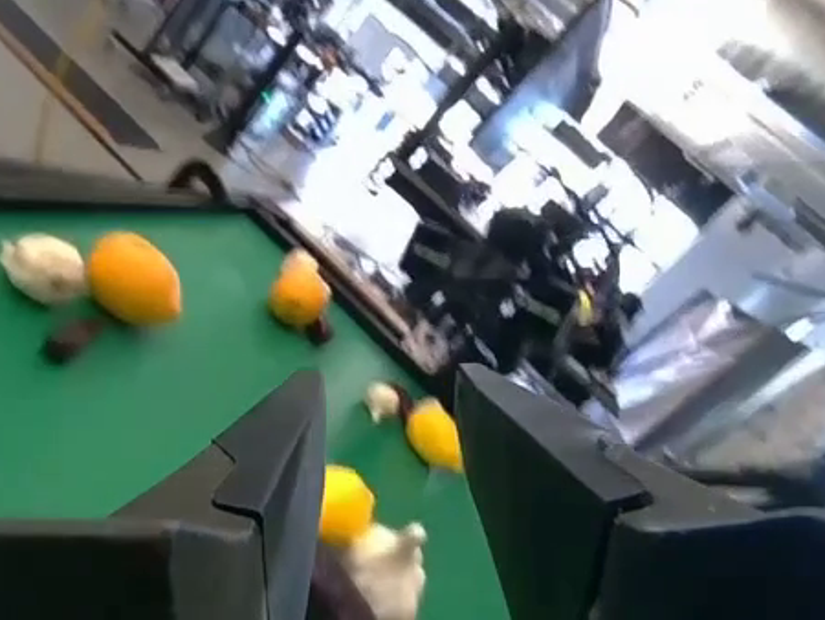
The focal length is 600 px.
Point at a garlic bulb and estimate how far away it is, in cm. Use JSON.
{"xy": [43, 263], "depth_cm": 37.9}
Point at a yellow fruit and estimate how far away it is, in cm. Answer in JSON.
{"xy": [132, 274], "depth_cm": 41.8}
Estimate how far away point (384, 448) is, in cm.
56.9
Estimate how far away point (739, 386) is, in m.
4.38
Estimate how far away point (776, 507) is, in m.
0.66
